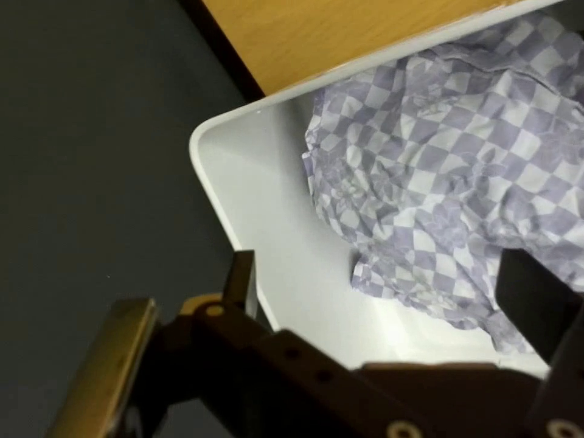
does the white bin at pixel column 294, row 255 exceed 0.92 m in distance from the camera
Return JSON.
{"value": false}

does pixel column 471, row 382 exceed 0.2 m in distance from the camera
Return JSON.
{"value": false}

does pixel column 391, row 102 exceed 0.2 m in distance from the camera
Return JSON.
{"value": true}

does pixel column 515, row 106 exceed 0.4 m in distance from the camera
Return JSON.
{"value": false}

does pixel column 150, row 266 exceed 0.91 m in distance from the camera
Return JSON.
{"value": false}

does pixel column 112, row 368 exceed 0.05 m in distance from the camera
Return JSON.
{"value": true}

